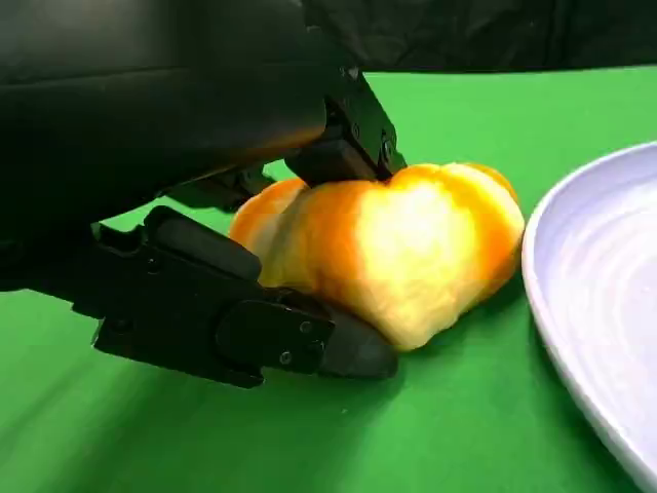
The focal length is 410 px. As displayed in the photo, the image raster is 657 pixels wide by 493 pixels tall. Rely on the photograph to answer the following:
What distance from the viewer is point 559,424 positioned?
0.334 ft

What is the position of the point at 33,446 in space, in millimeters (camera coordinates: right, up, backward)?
(-90, -59, -119)

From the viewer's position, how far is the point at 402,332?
0.371 feet

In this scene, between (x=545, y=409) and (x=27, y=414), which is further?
(x=27, y=414)

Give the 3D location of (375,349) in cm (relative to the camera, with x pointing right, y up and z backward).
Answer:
(1.1, -2.7, -10.9)

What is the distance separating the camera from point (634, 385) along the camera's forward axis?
103 mm

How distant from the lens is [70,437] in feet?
0.39

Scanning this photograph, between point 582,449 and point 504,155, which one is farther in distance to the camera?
point 504,155

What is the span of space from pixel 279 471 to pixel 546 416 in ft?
0.23

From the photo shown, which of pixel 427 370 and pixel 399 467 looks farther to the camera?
pixel 427 370

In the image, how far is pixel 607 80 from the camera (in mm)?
312

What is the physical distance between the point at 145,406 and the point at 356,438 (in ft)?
0.22

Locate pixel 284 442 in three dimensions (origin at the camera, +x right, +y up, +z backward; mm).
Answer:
(-13, -53, -109)

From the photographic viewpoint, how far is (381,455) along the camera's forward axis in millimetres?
102

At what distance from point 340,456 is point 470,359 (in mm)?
48

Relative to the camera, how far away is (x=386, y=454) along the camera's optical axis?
0.336ft

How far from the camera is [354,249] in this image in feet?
0.36

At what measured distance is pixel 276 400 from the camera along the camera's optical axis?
12.1 centimetres

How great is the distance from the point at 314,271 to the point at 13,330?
135mm

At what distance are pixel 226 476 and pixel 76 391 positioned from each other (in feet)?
0.21

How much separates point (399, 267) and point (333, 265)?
0.72 inches

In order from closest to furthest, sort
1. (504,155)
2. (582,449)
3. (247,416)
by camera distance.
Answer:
(582,449), (247,416), (504,155)

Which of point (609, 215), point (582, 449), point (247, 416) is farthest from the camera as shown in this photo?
point (609, 215)
